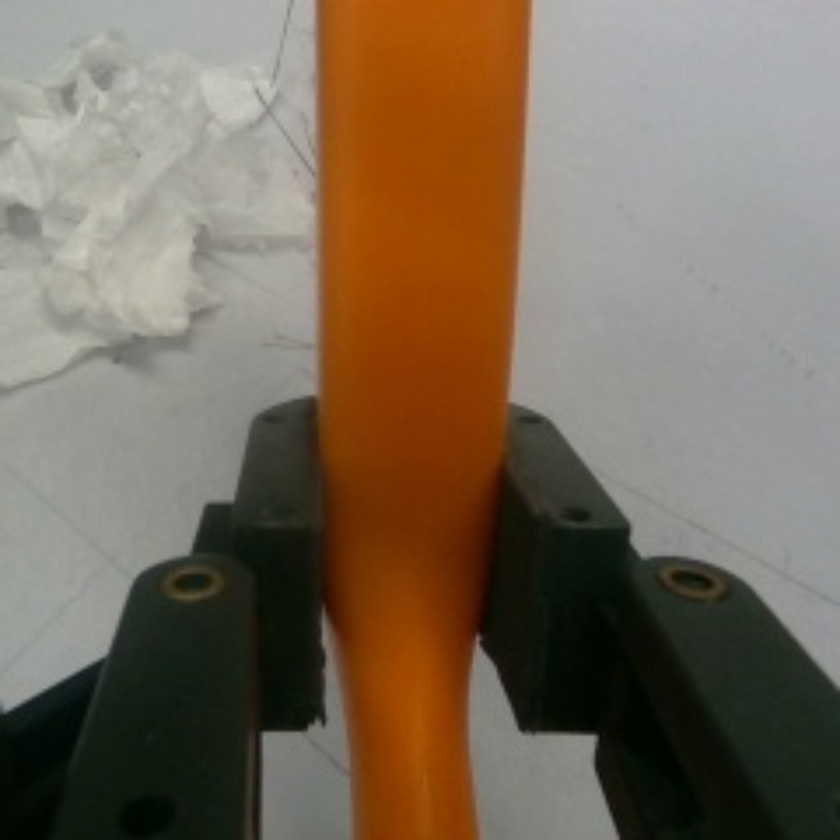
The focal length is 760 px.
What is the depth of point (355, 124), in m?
0.078
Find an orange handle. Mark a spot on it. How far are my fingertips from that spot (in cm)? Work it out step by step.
Where the fingertips would meet: at (387, 463), depth ≈ 11.2 cm
Orange handle: at (418, 61), depth ≈ 7.6 cm
Forward = object depth - fingertip depth = 7.6 - 11.2 = -3.6 cm
Right of the fingertips ≈ 0.0 cm
Down from the fingertips ≈ -4.2 cm
Total distance = sqrt(forward^2 + right^2 + down^2) = sqrt((-3.6)^2 + 0.0^2 + (-4.2)^2) = 5.5 cm
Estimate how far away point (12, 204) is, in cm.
28.6
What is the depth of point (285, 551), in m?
0.076
